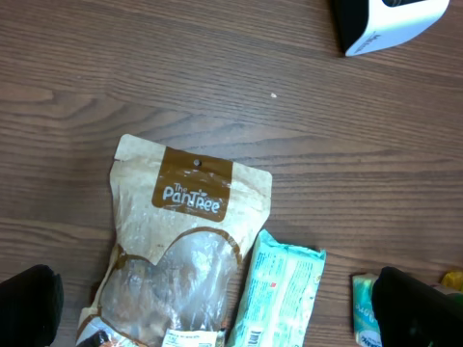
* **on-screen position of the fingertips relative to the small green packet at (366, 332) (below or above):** above
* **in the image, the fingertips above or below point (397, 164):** below
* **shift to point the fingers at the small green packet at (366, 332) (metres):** 0.166 right, 0.220 down
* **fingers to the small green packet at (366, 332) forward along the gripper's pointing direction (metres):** 0.149
